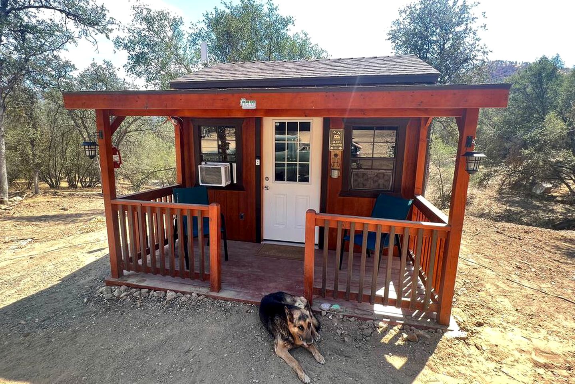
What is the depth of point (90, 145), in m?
3.02
